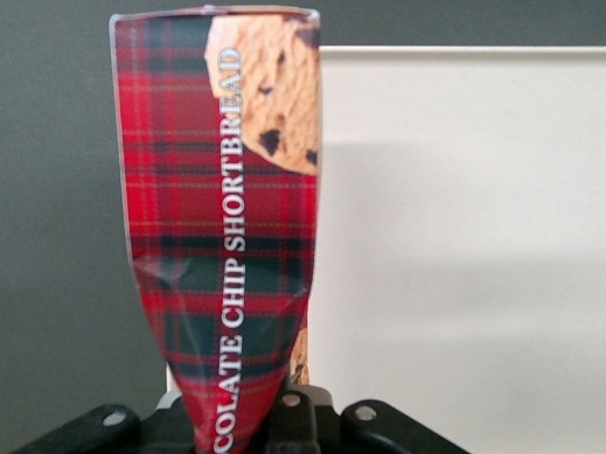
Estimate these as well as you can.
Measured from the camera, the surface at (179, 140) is 80 mm away.
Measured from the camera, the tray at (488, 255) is 292 mm away.
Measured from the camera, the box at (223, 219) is 82 mm away.
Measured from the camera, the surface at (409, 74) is 278 mm away.
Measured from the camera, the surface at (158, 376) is 286 mm away.
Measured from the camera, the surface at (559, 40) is 283 mm away.
